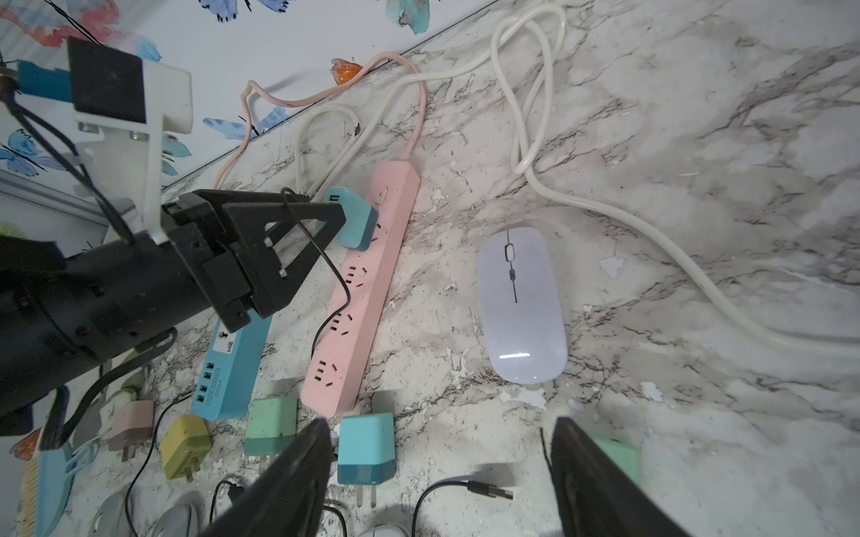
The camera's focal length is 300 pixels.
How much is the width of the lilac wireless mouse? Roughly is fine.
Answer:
2 inches.
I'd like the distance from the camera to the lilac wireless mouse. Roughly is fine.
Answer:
9 inches.
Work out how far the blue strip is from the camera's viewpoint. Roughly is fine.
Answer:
12 inches.
